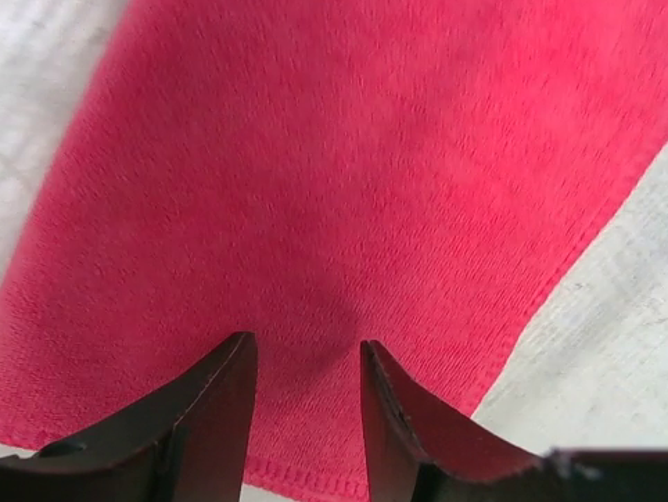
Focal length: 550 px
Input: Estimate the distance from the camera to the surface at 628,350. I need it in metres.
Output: 0.202 m
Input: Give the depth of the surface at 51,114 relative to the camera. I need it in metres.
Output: 0.121 m
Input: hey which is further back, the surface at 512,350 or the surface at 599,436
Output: The surface at 599,436
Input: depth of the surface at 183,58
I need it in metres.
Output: 0.122 m
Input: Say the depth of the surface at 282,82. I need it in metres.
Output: 0.130 m
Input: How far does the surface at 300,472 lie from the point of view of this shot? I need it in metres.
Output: 0.175 m
